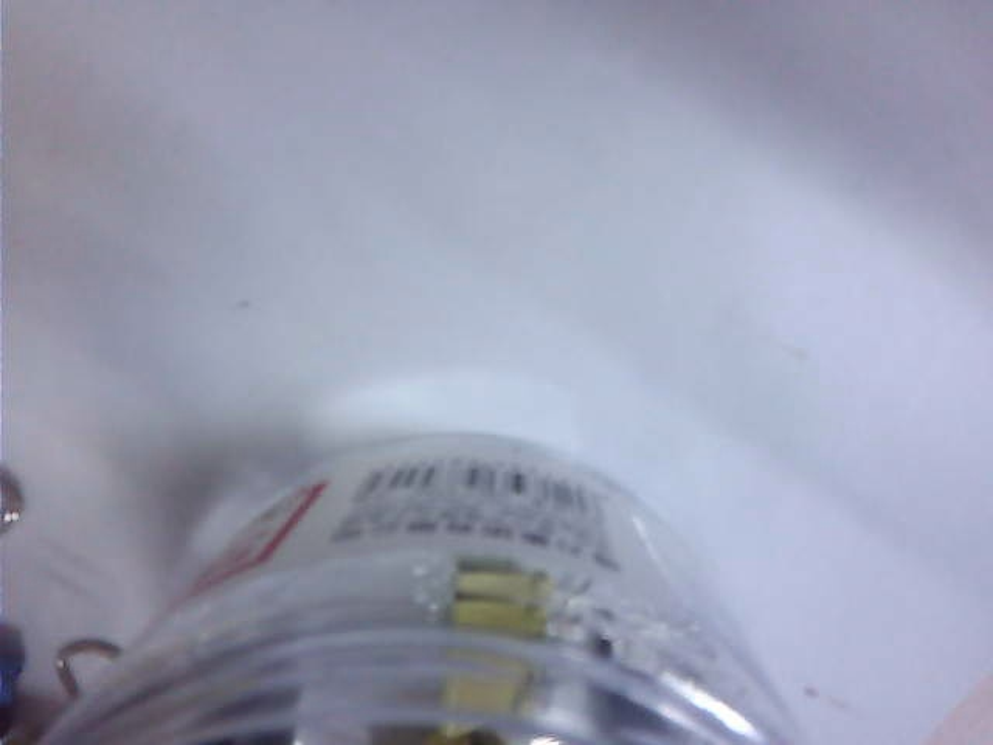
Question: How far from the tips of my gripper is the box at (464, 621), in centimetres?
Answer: 2.1

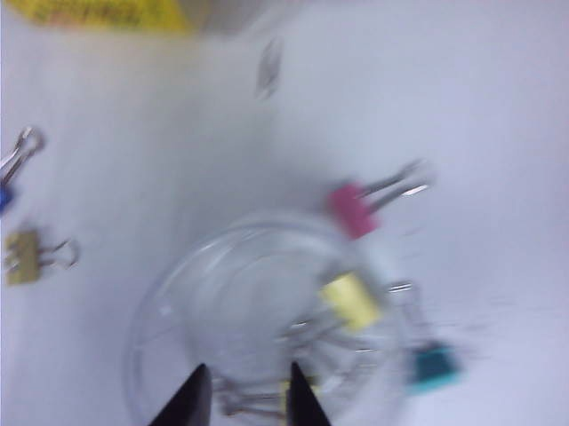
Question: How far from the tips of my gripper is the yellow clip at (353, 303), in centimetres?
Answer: 10.5

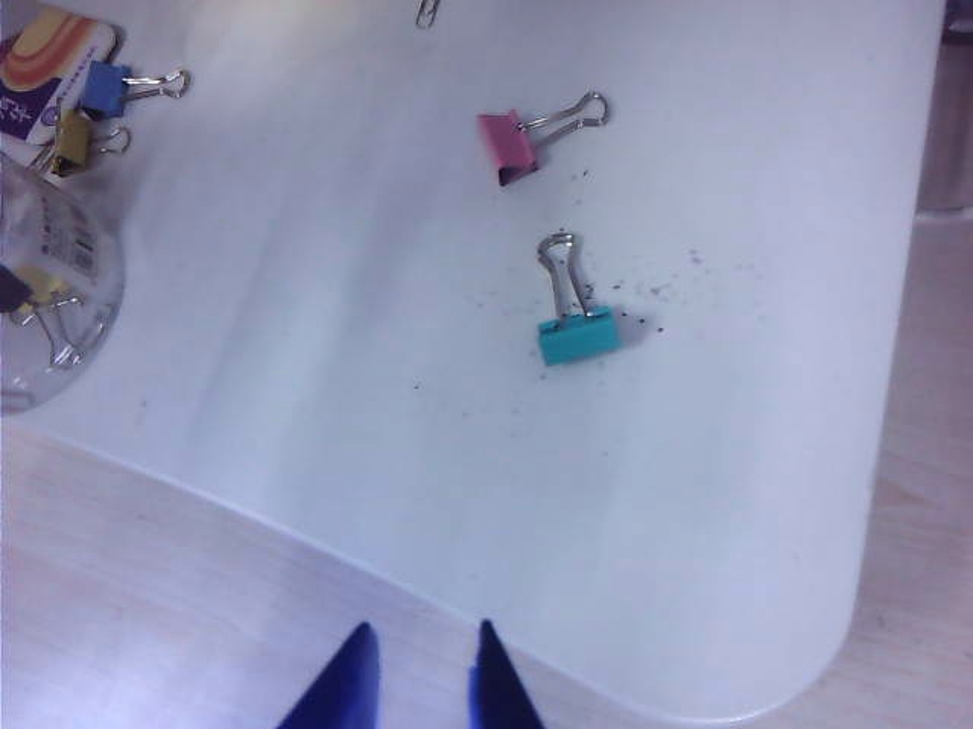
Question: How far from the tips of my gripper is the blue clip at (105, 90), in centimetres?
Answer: 32.0

